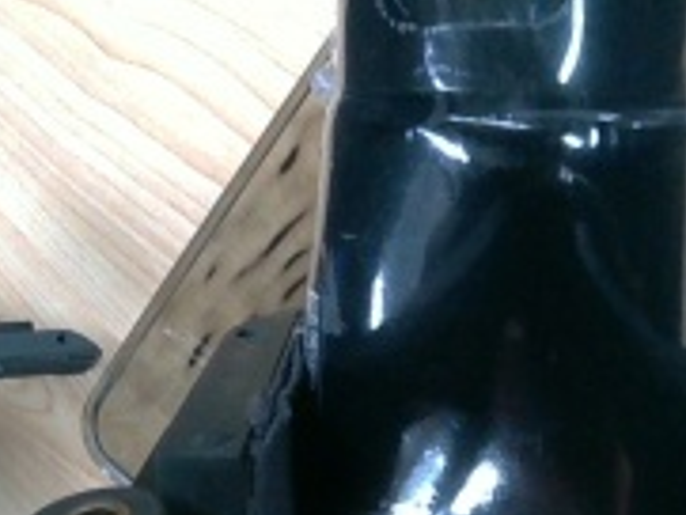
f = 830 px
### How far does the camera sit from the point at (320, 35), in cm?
Around 26.3 centimetres.

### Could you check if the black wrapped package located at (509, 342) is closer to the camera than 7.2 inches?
Yes.

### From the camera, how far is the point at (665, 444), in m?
Around 0.076 metres.

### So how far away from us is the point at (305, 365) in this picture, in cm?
Around 8.9 centimetres.

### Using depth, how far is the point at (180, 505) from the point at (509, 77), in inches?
Around 1.9 inches.

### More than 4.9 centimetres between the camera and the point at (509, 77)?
Yes.

